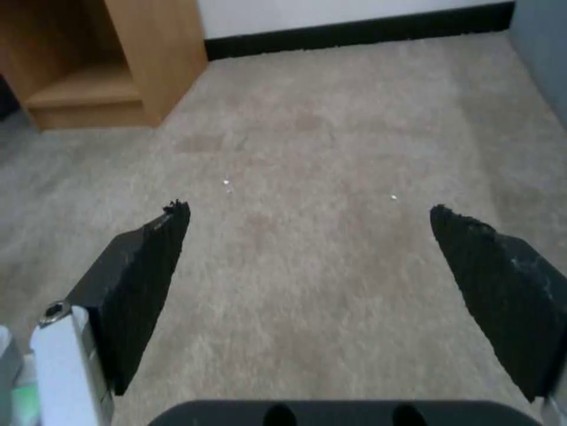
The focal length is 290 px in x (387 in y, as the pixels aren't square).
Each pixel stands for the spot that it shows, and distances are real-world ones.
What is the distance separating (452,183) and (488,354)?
20.3 cm

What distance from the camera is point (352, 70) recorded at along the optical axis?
0.696 meters

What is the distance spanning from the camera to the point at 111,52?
900 mm

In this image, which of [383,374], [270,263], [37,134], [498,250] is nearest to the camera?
[498,250]

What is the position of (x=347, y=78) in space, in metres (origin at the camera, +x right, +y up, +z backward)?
(0.149, 0.242, -0.675)

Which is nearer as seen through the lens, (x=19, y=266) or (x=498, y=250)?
(x=498, y=250)

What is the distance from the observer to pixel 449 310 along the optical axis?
306mm

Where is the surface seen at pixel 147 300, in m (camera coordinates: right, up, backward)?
(-0.043, -0.020, -0.091)

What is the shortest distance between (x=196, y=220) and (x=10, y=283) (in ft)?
0.963

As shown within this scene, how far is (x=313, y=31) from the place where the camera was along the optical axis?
795 mm

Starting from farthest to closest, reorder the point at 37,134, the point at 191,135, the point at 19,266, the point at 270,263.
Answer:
the point at 37,134
the point at 191,135
the point at 19,266
the point at 270,263

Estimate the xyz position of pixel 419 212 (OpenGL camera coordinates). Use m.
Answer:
(0.186, 0.004, -0.395)

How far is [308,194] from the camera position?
1.493 feet

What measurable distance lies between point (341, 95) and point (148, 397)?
1.788ft

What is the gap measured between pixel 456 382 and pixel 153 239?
286 mm

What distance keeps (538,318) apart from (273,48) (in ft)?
2.863

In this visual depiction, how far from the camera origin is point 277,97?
0.677 m

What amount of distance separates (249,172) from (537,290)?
1.530 ft

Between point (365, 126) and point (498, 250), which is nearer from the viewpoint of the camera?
point (498, 250)

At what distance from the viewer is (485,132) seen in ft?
1.557

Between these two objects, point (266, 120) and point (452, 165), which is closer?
point (452, 165)

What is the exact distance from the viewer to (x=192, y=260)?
41.2 cm

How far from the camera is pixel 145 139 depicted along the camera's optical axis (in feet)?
2.168
